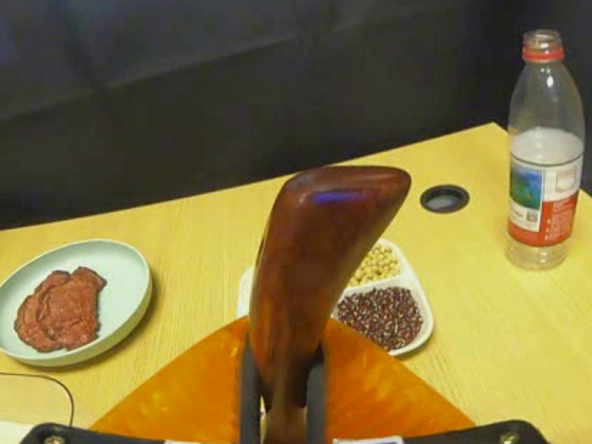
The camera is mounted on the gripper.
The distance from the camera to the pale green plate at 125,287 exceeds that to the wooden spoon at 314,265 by 37.6 cm.
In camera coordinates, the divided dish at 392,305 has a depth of 37.6 cm.
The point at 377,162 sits 61.6 cm from the camera.
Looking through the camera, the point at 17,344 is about 40.4 cm away.
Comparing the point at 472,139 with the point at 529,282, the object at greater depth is the point at 472,139.
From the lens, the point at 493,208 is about 46.3 cm away.
